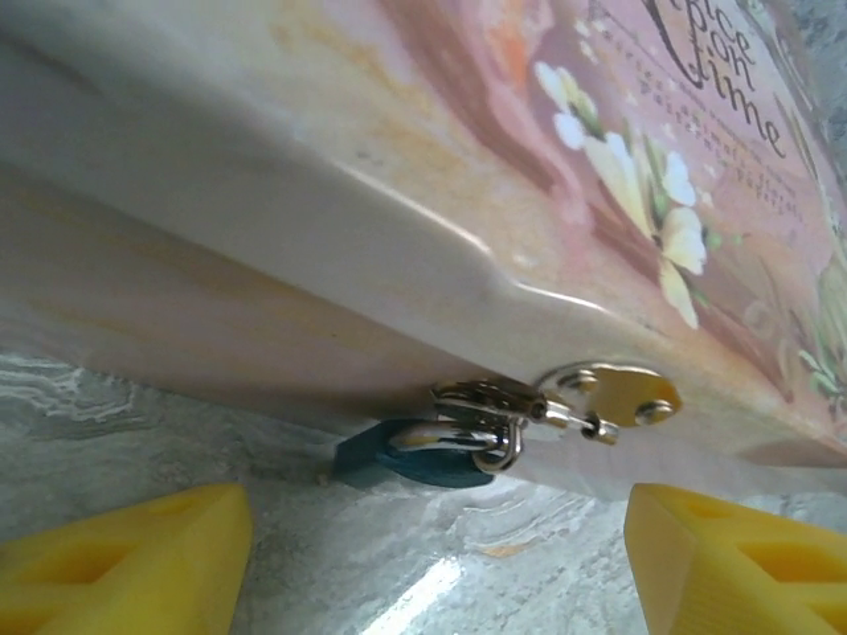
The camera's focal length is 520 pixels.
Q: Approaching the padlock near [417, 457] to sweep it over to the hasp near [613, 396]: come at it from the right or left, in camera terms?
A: left
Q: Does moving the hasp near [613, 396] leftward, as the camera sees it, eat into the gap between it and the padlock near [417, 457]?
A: yes
